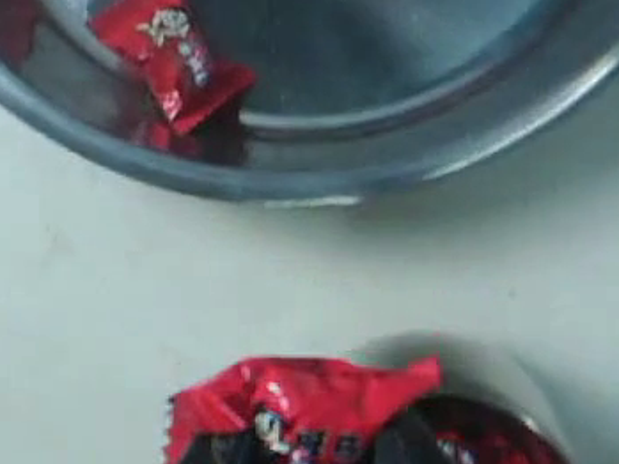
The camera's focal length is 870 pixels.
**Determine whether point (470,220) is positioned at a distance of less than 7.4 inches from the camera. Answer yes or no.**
no

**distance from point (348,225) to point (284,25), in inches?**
about 2.4 inches

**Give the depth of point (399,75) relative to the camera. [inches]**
about 9.8 inches

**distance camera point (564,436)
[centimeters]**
about 24.6 centimeters

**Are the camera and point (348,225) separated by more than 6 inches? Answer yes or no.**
yes

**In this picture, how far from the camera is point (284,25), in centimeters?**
about 25.5 centimeters

